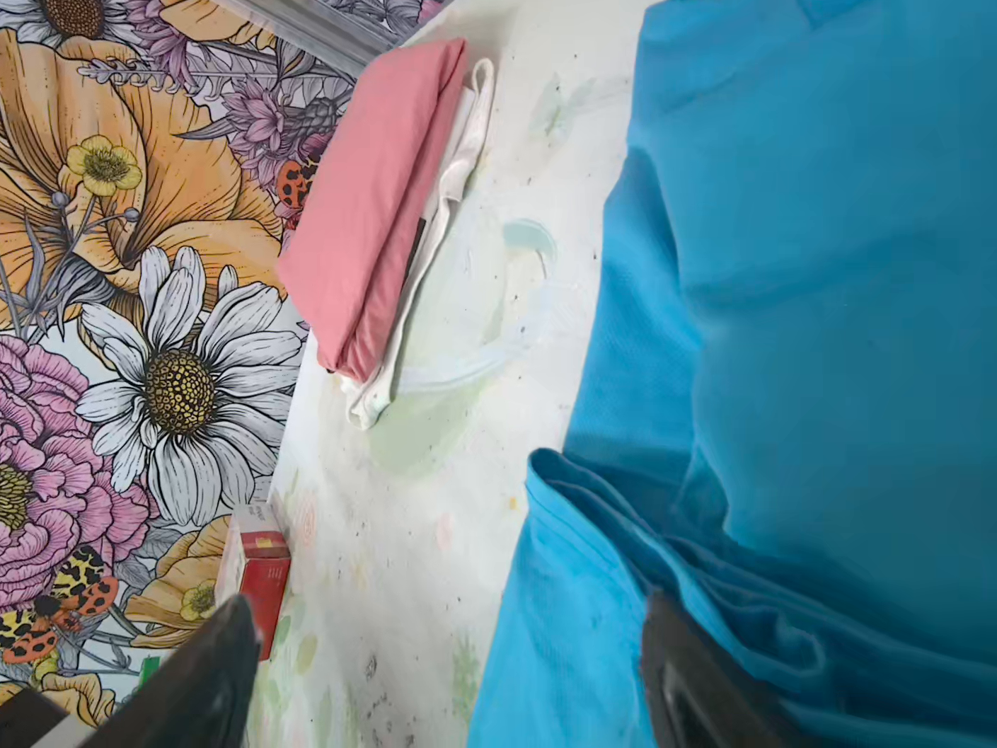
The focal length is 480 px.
how far the blue cloth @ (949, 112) from gripper fingers
A: 12.5 inches
B: 2.7 inches
C: 1.2 inches
D: 5.8 inches
=> D
